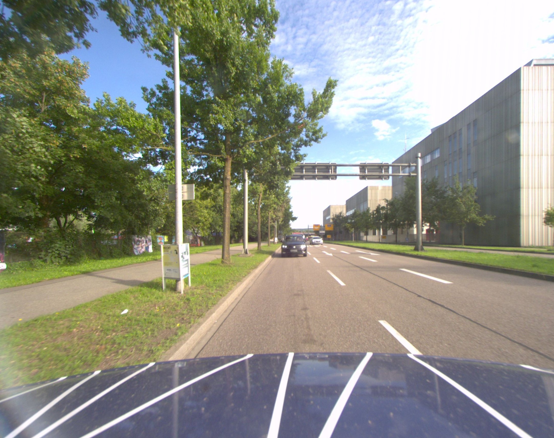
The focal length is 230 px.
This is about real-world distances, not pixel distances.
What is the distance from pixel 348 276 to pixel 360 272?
858 mm

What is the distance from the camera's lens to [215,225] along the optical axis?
3921 centimetres

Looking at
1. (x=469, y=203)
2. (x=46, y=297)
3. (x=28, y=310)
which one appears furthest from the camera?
(x=469, y=203)

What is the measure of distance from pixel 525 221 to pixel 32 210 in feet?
149

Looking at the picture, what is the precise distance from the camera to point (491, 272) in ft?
26.7

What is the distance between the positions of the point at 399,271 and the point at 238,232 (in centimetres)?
4384

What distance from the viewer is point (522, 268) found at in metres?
7.86

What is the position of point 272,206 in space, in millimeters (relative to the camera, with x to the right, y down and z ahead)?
(-387, -1549, 29806)

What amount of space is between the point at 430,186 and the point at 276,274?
41.0 m

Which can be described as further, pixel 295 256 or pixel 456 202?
pixel 456 202

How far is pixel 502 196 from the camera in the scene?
102ft

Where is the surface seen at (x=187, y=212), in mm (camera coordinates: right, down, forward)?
(-11788, -701, 31990)

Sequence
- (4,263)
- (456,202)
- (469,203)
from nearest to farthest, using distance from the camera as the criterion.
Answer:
(4,263)
(469,203)
(456,202)

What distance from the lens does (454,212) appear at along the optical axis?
30521 mm

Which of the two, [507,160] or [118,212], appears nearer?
[118,212]

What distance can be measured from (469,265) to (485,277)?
1.98m

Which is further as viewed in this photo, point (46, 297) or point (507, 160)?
point (507, 160)

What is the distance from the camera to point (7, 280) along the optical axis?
8.86m

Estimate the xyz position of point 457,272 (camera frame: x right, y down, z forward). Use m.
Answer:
(7.38, 2.18, 8.82)

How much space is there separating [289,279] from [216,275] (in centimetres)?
268

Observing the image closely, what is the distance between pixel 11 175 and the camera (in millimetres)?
7924

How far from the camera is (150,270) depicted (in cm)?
1048

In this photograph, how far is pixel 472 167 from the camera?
36848 mm
